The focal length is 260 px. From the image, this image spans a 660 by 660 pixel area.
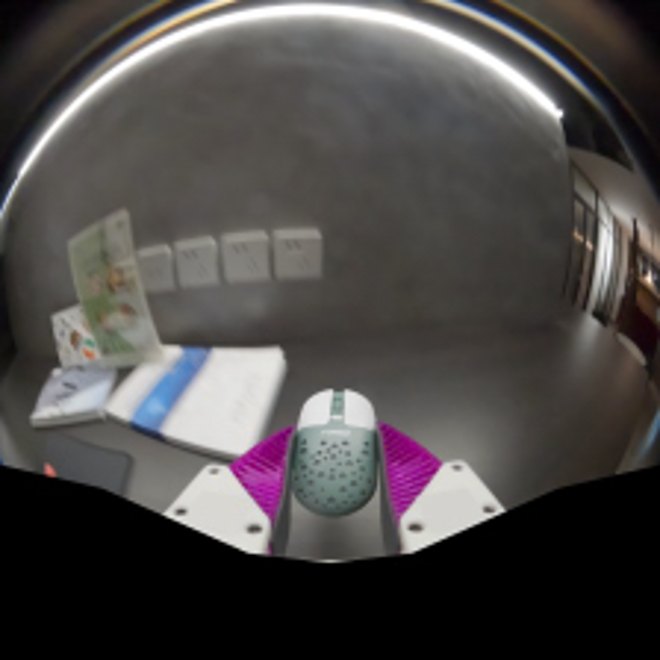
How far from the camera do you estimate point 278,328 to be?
543 mm

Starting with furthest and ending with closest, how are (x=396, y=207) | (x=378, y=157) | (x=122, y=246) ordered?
(x=396, y=207) → (x=378, y=157) → (x=122, y=246)

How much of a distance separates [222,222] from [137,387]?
13.59 inches

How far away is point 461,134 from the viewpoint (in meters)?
0.392

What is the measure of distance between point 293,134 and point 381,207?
22.7 cm

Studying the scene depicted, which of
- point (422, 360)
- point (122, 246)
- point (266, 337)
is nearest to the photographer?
point (122, 246)

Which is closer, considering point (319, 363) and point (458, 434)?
point (458, 434)

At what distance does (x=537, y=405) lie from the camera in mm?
359

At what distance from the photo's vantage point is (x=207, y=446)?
11.01 inches

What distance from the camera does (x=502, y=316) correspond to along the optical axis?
24.91 inches

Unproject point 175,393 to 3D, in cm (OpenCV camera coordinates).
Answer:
(-25.4, 10.5, 35.7)

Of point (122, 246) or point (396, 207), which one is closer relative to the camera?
point (122, 246)

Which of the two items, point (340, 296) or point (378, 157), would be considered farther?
point (340, 296)

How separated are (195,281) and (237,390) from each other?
245 millimetres

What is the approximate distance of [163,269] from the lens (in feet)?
1.429

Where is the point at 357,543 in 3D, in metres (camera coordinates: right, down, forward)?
(0.029, 0.224, 0.196)

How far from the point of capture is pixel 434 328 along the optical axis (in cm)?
61.4

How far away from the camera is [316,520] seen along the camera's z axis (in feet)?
0.733

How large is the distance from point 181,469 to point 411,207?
0.603 metres

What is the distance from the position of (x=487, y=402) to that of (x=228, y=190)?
609 millimetres

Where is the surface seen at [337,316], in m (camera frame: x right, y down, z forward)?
(0.015, -0.027, 0.553)

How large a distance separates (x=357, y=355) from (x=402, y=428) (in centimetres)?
20.1

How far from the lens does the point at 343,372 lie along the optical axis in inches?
18.50
